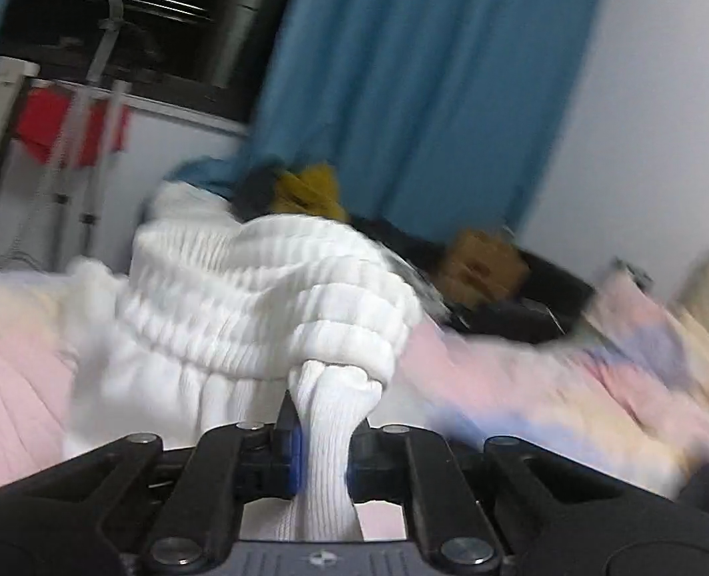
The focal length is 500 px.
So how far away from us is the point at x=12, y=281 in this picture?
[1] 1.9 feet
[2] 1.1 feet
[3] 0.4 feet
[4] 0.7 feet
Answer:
1
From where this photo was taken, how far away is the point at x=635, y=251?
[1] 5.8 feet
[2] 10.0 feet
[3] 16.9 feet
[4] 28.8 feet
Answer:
1
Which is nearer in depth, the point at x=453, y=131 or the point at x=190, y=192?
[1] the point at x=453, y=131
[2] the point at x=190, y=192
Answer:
2
